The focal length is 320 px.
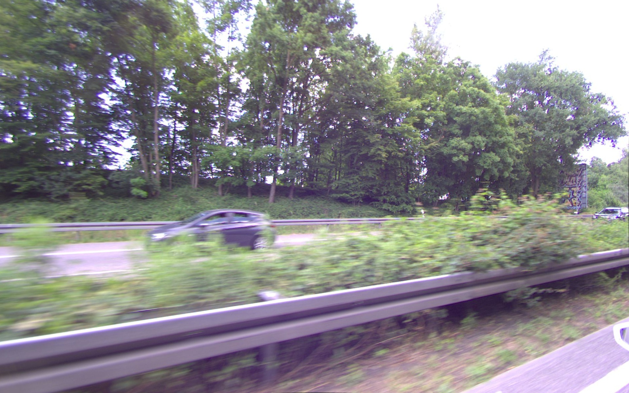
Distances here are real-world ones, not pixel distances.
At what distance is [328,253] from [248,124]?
19.2 metres

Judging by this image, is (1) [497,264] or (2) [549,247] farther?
(2) [549,247]

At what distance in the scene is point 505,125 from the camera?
28.0m

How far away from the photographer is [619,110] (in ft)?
101

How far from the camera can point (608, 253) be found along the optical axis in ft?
18.3

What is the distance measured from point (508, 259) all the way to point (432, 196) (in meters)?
25.9

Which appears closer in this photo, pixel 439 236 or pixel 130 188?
pixel 439 236

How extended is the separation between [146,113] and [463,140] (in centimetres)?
2300

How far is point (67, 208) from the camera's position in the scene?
15542 millimetres

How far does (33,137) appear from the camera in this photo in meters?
15.0

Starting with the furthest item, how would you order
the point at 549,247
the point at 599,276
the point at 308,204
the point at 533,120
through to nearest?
the point at 533,120 > the point at 308,204 > the point at 599,276 > the point at 549,247

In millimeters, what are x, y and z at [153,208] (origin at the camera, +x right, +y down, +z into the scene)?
(-8868, 499, 17527)

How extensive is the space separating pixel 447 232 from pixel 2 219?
17608mm

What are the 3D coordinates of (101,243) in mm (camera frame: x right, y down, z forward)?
(-7979, 1576, 11959)

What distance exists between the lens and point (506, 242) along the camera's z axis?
3824 millimetres

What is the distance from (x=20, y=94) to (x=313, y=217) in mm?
14362

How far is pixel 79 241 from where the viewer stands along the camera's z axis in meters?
12.3

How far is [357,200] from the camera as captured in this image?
25.3m

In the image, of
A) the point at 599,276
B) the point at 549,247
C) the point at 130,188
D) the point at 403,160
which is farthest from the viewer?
the point at 403,160

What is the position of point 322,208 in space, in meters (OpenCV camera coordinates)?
(0.42, 0.65, 23.17)

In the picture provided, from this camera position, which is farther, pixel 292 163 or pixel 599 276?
pixel 292 163

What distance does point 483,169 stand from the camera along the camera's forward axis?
106ft

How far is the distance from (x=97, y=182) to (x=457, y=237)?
18218 mm
